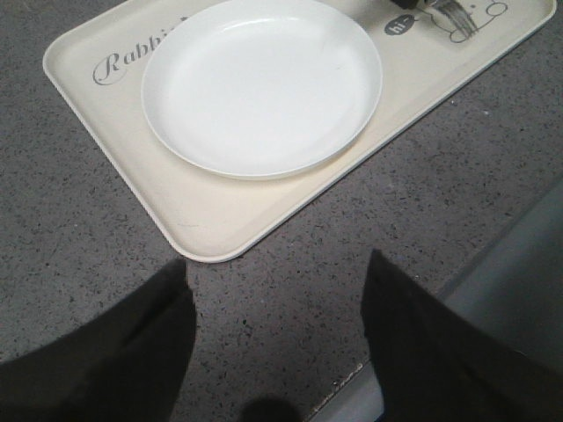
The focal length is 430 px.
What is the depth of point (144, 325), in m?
0.09
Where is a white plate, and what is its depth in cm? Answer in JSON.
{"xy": [260, 88], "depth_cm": 34.6}
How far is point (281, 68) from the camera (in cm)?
35.6
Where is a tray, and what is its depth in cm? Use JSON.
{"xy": [212, 215], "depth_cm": 29.5}
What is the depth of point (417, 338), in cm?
8.6
